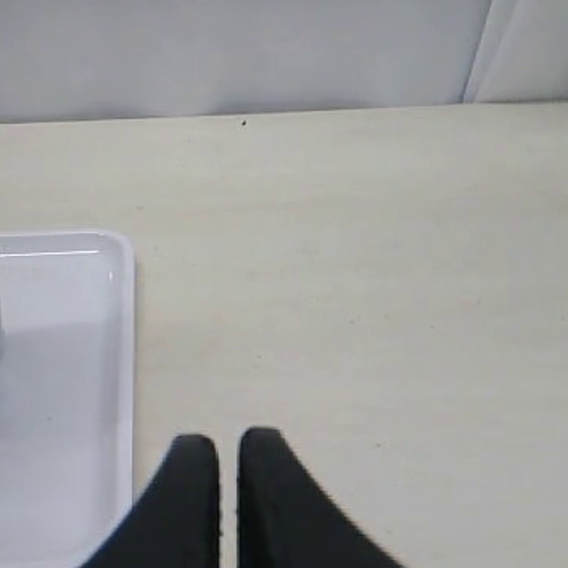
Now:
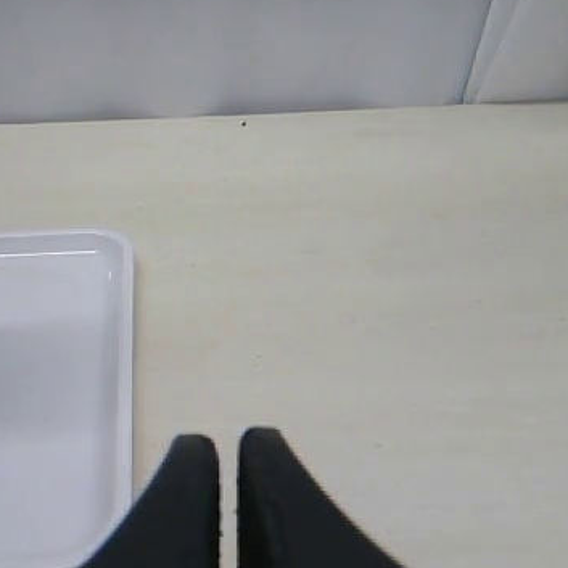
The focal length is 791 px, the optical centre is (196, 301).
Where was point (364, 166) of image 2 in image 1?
[364, 166]
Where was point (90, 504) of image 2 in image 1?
[92, 505]
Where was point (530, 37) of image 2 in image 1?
[530, 37]
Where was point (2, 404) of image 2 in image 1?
[3, 405]
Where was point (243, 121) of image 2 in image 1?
[243, 120]
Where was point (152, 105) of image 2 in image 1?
[152, 104]
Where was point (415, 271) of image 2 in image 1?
[415, 271]
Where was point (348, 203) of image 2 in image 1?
[348, 203]
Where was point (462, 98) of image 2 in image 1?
[463, 98]
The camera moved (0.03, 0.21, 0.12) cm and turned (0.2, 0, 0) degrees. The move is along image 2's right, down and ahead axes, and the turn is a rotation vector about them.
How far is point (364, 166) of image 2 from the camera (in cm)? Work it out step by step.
Same point in image 1: (364, 166)
Lens distortion: small
With the camera's turn undone = (364, 166) rotated by (-0.2, 0, 0) degrees = (364, 169)
Disparity in y = 169 - 166 = 3 px, too small to triangulate
Estimated depth ≈ 61.4 cm
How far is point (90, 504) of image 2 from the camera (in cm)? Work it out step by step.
Same point in image 1: (92, 505)
Lens distortion: small
With the camera's turn undone = (92, 505) rotated by (-0.2, 0, 0) degrees = (92, 508)
Disparity in y = 508 - 504 = 4 px, too small to triangulate
Estimated depth ≈ 34.4 cm
